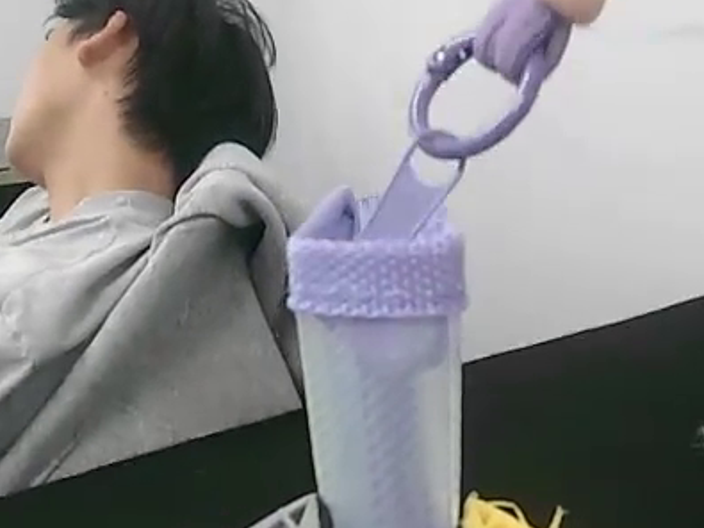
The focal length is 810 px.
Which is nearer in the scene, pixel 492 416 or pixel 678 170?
pixel 492 416

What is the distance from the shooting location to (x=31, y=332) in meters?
0.552

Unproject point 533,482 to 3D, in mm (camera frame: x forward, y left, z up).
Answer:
(480, -110, -132)

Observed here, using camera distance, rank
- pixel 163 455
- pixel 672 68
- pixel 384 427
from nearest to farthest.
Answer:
pixel 384 427
pixel 163 455
pixel 672 68

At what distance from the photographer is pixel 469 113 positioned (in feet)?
3.827

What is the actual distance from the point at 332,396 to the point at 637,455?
0.414 metres

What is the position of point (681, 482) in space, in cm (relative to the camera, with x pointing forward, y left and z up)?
(46.9, -19.6, -13.0)

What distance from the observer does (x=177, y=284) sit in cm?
56.5

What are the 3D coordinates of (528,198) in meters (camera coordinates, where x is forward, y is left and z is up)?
(1.113, -0.244, 0.090)

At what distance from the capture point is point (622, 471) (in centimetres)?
48.2

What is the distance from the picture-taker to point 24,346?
0.551 meters

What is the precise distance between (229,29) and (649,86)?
459 mm

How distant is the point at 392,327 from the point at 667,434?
1.452 ft

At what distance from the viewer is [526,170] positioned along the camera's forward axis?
3.617 ft

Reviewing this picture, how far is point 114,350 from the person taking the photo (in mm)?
562

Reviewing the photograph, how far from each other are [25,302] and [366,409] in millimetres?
470

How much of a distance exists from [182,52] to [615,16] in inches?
19.25

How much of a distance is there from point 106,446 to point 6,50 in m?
1.658

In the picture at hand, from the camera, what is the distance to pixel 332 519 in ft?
0.460

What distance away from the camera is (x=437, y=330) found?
0.132 m

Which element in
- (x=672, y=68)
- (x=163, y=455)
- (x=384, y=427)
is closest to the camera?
(x=384, y=427)

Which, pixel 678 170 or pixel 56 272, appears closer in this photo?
pixel 56 272

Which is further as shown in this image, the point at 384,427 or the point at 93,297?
the point at 93,297
